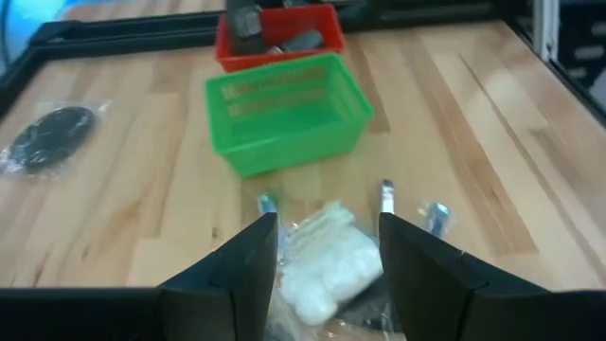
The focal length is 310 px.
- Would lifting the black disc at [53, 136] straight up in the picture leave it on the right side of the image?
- No
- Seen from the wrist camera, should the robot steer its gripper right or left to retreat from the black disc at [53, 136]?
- Right
